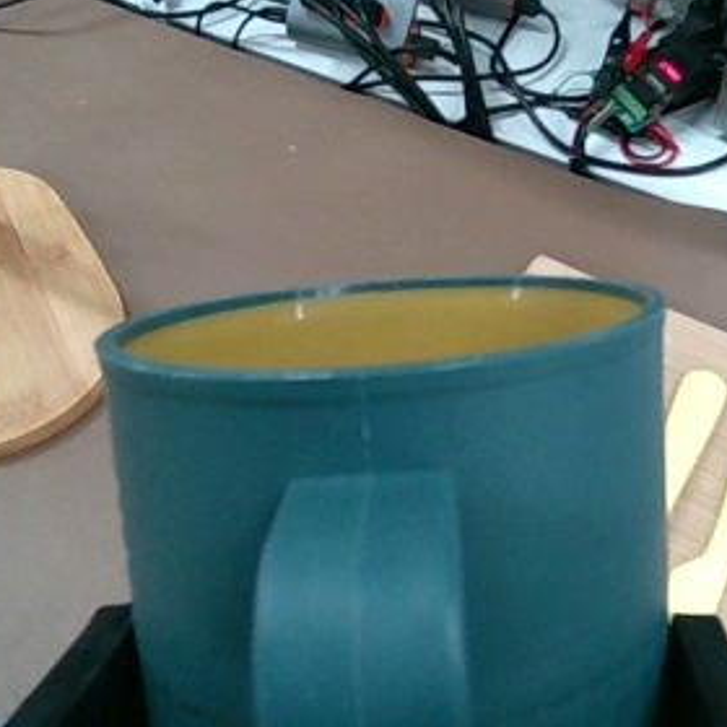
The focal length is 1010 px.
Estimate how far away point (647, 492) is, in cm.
12.6
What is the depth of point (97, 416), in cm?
50.5
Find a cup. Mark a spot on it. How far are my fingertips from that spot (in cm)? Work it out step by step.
Where the fingertips would meet: at (409, 682), depth ~ 16.4 cm
Cup: at (393, 499), depth ~ 10.4 cm
Forward = object depth - fingertip depth = 10.4 - 16.4 = -6.0 cm
Right of the fingertips ~ 0.2 cm
Down from the fingertips ~ -4.2 cm
Straight-line distance = sqrt(forward**2 + right**2 + down**2) = sqrt((-6.0)**2 + 0.2**2 + (-4.2)**2) = 7.3 cm
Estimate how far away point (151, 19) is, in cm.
73.5
